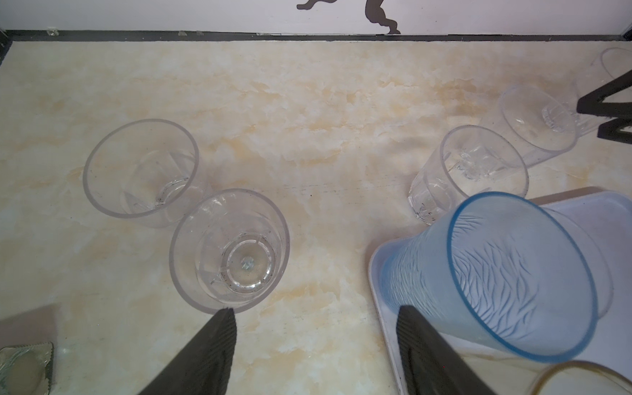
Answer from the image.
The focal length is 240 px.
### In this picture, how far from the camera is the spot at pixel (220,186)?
28.4 cm

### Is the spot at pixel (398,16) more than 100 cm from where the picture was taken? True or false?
False

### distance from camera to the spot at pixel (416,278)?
17.1 cm

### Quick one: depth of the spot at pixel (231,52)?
36.1 cm

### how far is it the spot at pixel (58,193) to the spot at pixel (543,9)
82.2 cm

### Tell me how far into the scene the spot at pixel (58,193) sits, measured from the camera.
26.3 cm

